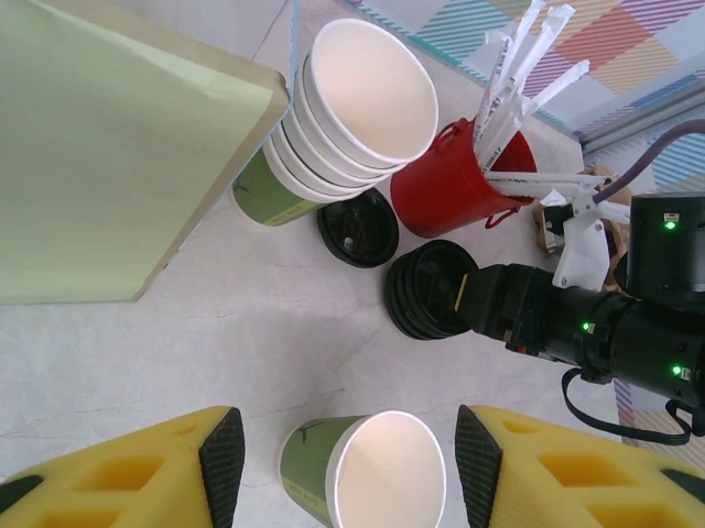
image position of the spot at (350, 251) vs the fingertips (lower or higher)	Higher
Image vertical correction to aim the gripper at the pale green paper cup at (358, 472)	Down
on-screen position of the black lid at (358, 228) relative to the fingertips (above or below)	Above
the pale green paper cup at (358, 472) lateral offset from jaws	9 millimeters right
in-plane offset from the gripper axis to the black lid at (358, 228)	12 millimeters right; 81 millimeters down
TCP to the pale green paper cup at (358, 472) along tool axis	163 millimeters
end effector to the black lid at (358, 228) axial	329 millimeters
